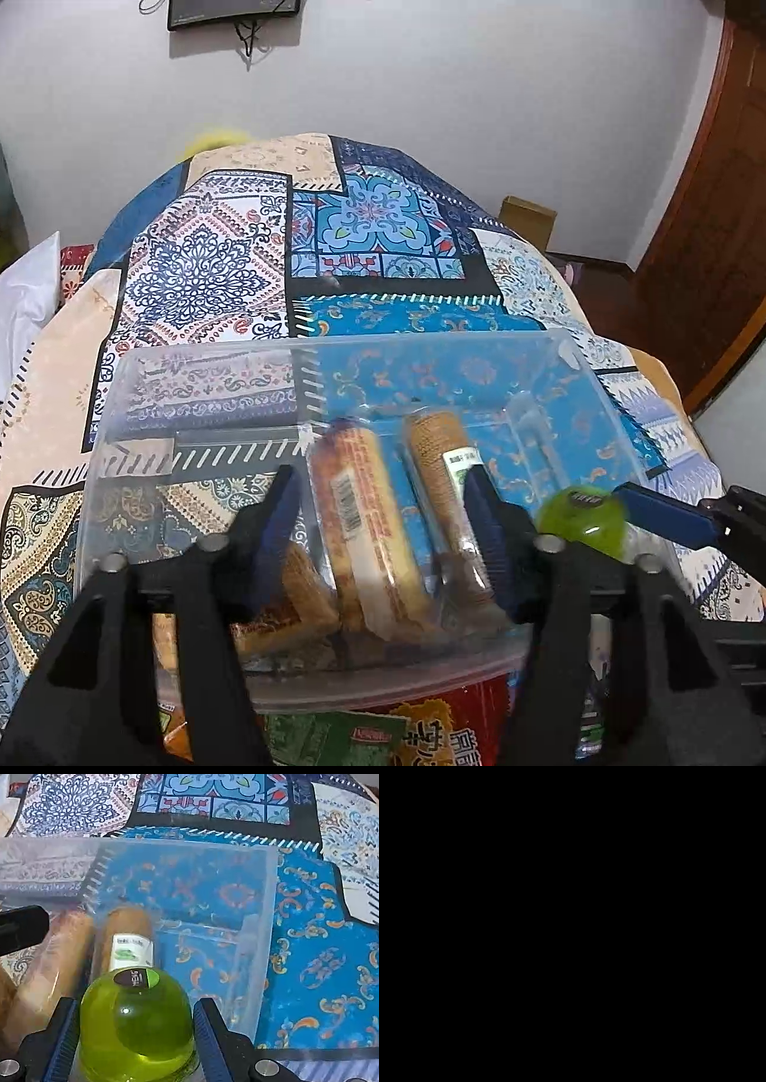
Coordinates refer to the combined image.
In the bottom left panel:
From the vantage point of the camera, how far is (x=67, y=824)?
1.217ft

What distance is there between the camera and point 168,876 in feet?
0.899

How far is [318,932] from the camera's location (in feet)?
0.757

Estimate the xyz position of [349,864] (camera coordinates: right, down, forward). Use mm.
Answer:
(186, -71, 330)

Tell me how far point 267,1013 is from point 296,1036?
0.080ft

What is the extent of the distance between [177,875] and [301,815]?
19.7 centimetres

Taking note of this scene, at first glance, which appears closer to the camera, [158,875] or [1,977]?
[1,977]

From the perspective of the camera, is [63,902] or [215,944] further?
[63,902]

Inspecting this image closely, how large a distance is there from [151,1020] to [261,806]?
33.7 centimetres

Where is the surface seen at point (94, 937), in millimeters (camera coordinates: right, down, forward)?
(-63, 7, 208)

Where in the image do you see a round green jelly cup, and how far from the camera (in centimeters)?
(135, 1032), 10.7 centimeters

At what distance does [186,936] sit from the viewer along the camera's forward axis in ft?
0.773

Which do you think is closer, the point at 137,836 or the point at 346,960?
the point at 346,960

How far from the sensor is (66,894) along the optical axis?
0.895 ft

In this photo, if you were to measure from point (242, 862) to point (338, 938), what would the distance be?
0.358 feet

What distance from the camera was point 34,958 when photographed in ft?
0.609

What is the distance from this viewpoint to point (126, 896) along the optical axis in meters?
0.264

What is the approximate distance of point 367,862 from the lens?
33.2cm
